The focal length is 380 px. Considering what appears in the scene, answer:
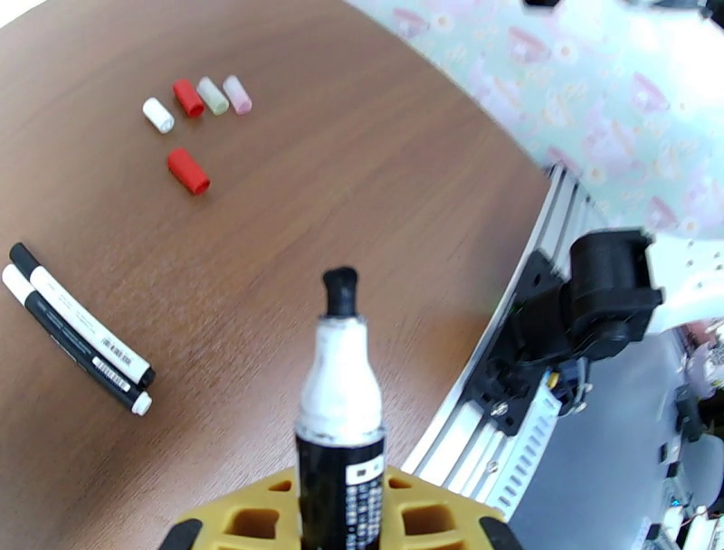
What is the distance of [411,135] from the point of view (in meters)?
0.365

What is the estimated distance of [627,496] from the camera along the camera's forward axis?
1.069ft

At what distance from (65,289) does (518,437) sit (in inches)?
14.83

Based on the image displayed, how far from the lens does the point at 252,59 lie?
328 mm

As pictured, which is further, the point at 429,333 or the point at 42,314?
the point at 429,333

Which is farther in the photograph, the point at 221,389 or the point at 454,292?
the point at 454,292

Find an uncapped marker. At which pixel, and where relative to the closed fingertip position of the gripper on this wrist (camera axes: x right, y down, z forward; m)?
[342,380], offset (-0.003, -0.035, -0.037)

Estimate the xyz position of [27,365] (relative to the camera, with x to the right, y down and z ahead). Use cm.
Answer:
(-21.0, 5.2, 17.7)

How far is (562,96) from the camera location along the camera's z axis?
0.416 m

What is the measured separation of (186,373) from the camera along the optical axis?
0.221 meters

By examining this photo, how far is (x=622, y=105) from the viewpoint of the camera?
36.0 centimetres

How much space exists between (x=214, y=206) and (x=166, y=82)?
0.149 m

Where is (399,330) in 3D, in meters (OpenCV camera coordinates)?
(0.041, 0.033, 0.284)

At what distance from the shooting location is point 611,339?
0.685ft

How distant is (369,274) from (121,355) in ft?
0.611

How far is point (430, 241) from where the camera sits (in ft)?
1.066

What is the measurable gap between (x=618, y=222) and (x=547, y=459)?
40.2cm

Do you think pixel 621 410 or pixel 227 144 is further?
pixel 621 410
